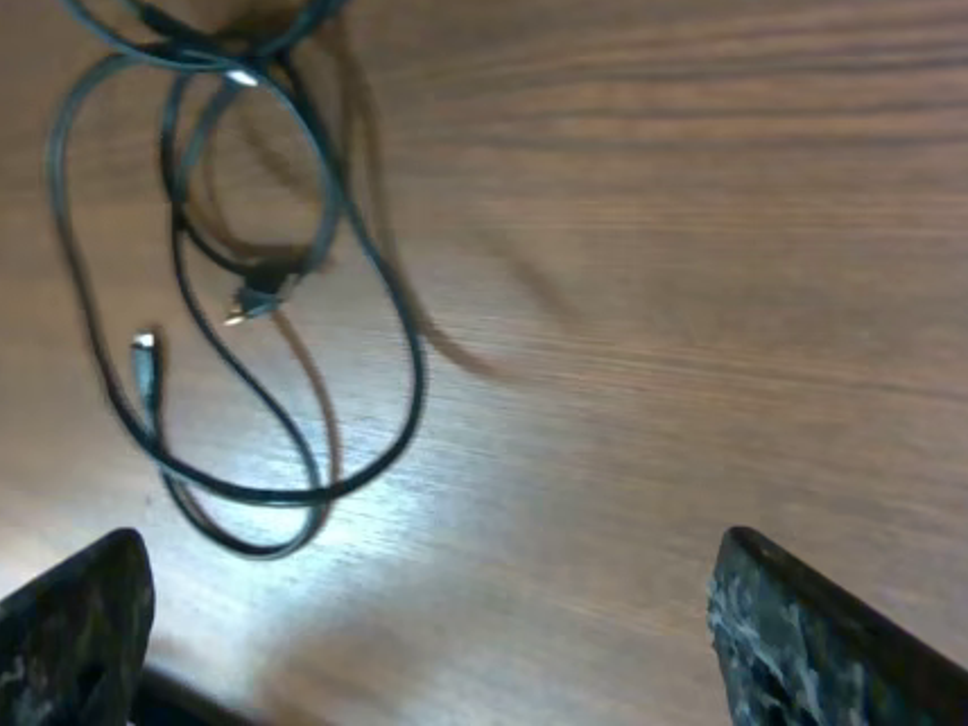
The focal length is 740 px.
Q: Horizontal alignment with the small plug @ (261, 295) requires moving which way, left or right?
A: left
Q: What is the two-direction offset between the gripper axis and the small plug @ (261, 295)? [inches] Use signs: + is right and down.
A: -3.1, 2.5
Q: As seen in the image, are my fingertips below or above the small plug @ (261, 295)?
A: below
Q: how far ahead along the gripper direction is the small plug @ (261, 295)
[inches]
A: 9.7
